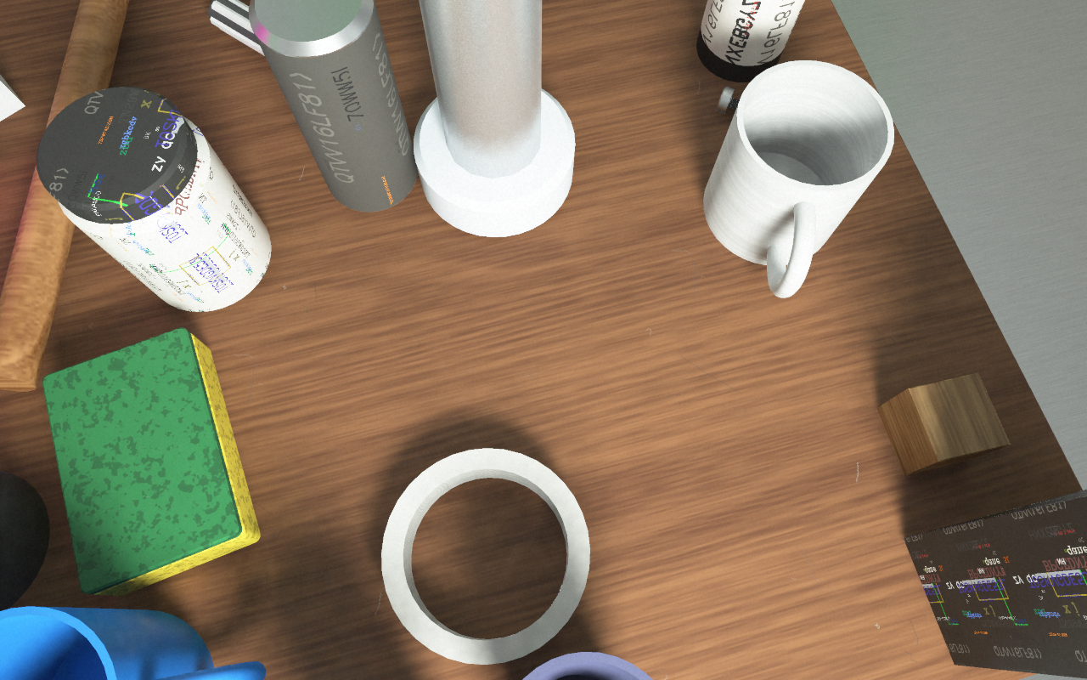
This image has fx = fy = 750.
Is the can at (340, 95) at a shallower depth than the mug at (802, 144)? yes
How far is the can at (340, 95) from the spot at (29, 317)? 8.1 inches
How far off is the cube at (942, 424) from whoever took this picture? 13.9 inches
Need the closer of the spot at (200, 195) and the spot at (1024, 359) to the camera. the spot at (200, 195)
